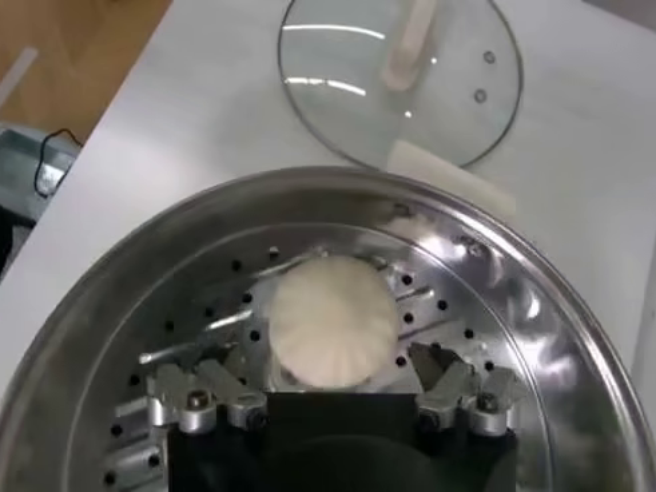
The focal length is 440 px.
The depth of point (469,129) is 495 mm.
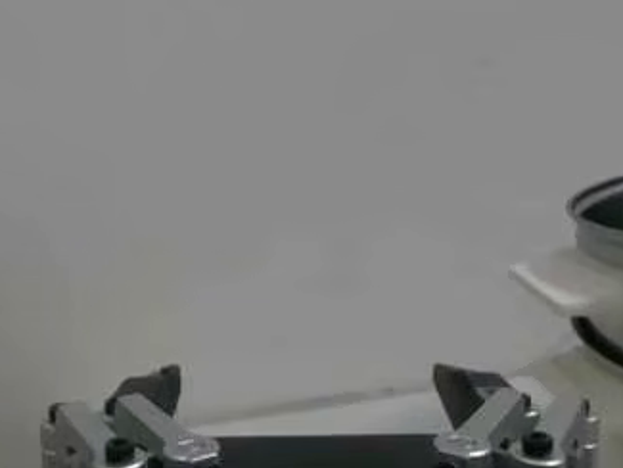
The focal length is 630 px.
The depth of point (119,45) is 605 mm.
